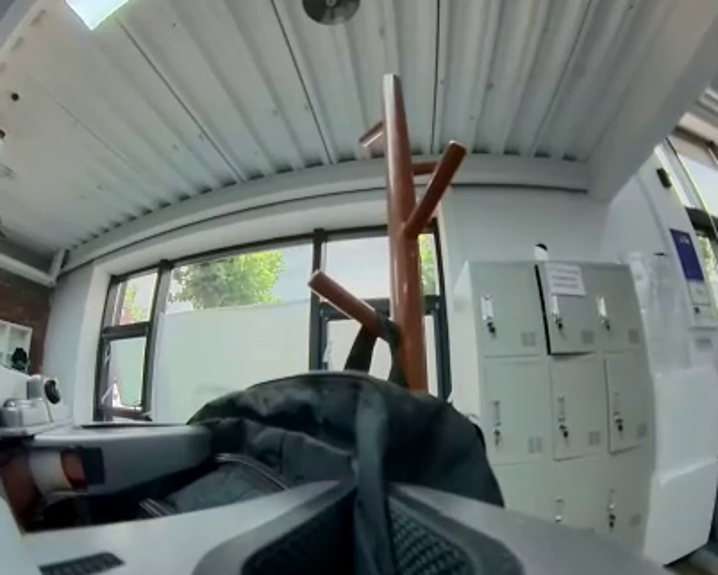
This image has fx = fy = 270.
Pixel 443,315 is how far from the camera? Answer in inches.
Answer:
72.8 in
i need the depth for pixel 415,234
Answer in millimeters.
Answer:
259 mm
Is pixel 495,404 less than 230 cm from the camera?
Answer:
Yes
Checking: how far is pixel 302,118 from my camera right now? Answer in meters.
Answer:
1.688 m
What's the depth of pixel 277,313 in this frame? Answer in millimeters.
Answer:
2119 mm
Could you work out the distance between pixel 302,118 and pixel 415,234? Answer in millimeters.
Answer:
1830 mm
